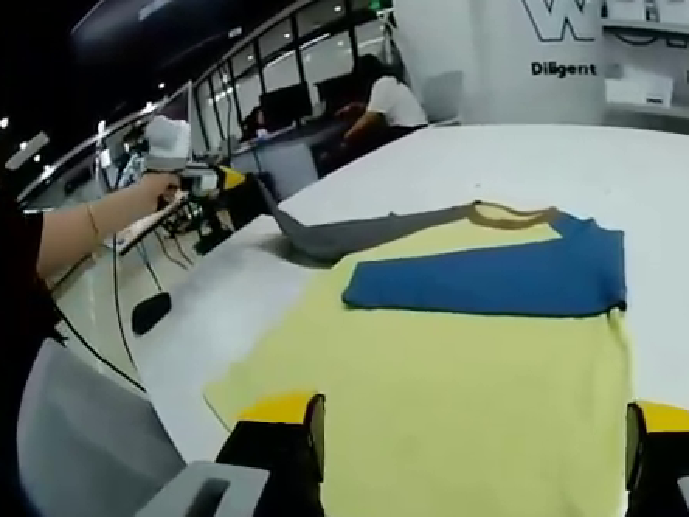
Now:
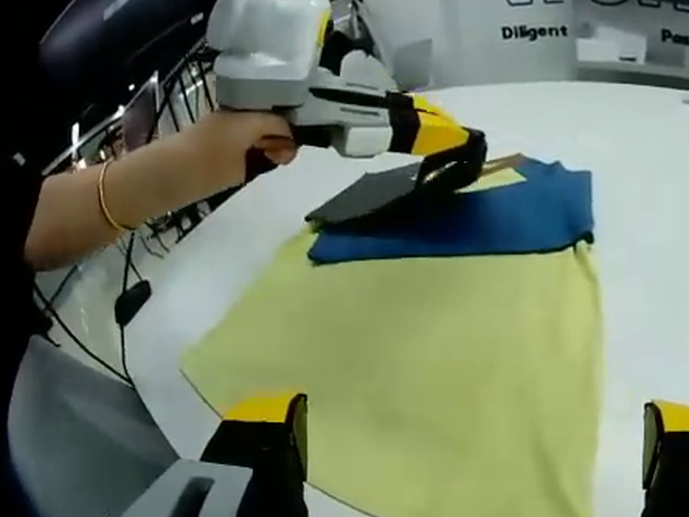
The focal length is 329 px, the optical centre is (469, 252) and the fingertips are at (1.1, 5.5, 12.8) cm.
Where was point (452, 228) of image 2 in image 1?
[487, 283]
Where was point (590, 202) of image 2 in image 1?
[623, 265]
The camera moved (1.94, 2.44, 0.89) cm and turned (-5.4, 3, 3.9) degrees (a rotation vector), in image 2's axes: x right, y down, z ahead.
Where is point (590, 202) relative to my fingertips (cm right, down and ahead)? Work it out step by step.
Match in image 1: (623, 265)
Lens distortion: too large to triangulate
Depth: about 32.2 cm
Right of the camera: about 12.5 cm
Down from the camera: about -5.2 cm
From the fingertips = (right, down, depth) - fingertips = (12.5, -5.2, 32.2) - (1.1, 5.5, 12.8) = (11.4, -10.7, 19.4) cm
Would closing now pinch that exact spot? no
